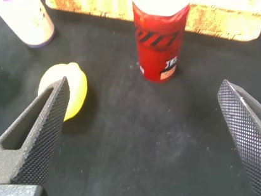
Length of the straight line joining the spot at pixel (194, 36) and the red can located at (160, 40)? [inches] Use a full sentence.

The distance from the spot at pixel (194, 36) to the red can located at (160, 40) is 5.9 in.

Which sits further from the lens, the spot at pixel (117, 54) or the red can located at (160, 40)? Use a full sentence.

Of the red can located at (160, 40) and the spot at pixel (117, 54), the more remote from the camera is the spot at pixel (117, 54).

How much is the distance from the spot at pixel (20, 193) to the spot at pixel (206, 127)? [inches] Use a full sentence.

Going straight from the spot at pixel (20, 193) to the spot at pixel (206, 127) covers 10.5 in.

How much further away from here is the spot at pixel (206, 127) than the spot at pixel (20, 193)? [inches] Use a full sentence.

The difference in camera distance, the spot at pixel (206, 127) minus the spot at pixel (20, 193), is 8.9 in.

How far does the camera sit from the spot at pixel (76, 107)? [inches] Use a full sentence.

The spot at pixel (76, 107) lies at roughly 11.4 in from the camera.

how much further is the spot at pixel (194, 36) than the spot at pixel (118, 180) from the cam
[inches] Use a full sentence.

From the viewpoint, the spot at pixel (194, 36) is farther than the spot at pixel (118, 180) by approximately 2.9 in.

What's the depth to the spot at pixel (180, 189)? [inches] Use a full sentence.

The image puts the spot at pixel (180, 189) at a depth of 10.5 in.

